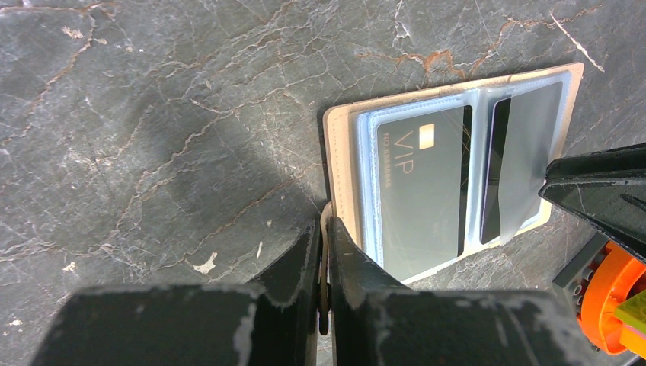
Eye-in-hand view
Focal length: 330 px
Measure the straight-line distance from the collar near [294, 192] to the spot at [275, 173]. I can't see the collar here.
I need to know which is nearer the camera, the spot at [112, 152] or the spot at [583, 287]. The spot at [112, 152]
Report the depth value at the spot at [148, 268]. 12.8 centimeters
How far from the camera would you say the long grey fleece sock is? I don't see a long grey fleece sock.
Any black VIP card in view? Yes
